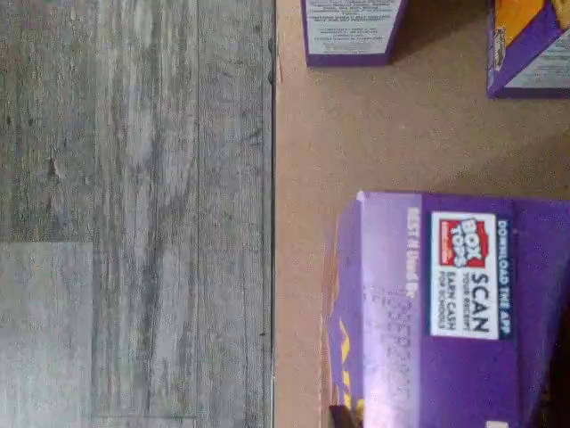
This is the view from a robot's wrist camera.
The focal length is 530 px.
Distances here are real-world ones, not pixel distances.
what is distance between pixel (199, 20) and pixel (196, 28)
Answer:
0.6cm
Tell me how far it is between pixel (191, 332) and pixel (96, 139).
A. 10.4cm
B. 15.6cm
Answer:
B
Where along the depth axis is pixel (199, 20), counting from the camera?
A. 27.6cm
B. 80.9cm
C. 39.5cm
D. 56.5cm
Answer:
C
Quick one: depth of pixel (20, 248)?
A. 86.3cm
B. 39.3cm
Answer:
B
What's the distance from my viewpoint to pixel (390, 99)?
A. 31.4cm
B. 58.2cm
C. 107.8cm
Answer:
A
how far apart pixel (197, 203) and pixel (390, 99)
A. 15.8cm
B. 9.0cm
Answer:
A
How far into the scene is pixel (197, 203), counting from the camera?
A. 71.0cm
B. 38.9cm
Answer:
B
